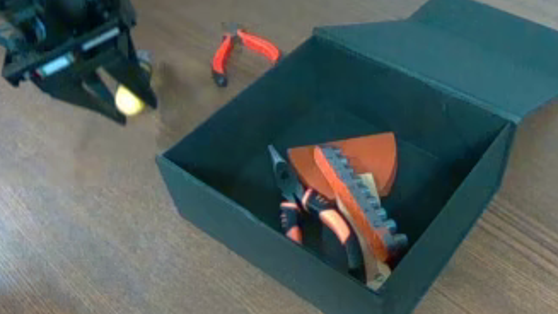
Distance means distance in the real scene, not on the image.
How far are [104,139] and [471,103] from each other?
1.132ft

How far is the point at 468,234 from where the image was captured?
1.417 ft

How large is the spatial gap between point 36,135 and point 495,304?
45.0 centimetres

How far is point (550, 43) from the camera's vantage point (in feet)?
1.894

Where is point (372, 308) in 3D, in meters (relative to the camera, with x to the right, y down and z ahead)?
(0.060, 0.095, 0.344)

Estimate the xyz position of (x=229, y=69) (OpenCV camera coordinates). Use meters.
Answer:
(-0.049, -0.094, 0.609)

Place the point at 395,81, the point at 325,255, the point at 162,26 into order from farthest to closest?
the point at 162,26 > the point at 395,81 > the point at 325,255

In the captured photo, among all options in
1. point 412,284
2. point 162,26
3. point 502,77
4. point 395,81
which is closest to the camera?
point 412,284

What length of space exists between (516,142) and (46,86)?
0.399 metres

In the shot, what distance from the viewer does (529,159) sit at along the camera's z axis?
47.5 cm

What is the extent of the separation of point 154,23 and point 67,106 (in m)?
0.153

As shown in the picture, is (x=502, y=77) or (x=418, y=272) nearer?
(x=418, y=272)

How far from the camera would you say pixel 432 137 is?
471 millimetres

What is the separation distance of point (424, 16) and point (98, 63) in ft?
1.213

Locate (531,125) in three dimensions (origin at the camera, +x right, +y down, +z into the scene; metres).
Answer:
(0.243, -0.031, 0.501)

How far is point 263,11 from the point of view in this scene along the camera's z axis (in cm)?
67.8

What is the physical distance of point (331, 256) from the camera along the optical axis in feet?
1.392

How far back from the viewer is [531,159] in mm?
474

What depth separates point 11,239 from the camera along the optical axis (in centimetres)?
49.3

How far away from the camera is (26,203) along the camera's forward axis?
517mm

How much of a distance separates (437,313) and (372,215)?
0.086 m

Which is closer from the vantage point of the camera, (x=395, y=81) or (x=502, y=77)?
(x=395, y=81)

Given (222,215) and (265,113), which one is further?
(265,113)
